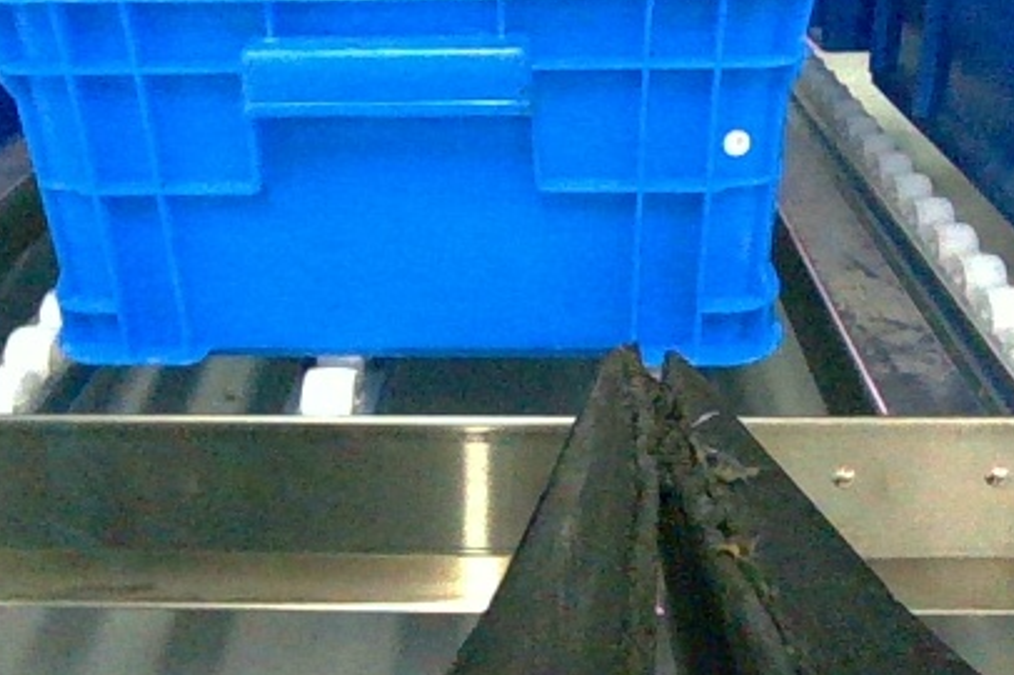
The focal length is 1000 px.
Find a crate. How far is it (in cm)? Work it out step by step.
Location: (390, 131)
Edge pixels: (8, 92), (790, 92)
Apparent span = 790 - 8 = 782 px
Physical span ≈ 28.9 cm
Depth = focal length · physical span / apparent span = 1000 · 28.9 / 782 = 37.0 cm
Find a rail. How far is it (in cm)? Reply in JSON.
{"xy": [141, 508], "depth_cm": 37.3}
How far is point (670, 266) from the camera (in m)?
0.386
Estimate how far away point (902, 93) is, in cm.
71.3
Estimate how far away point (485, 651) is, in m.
0.063
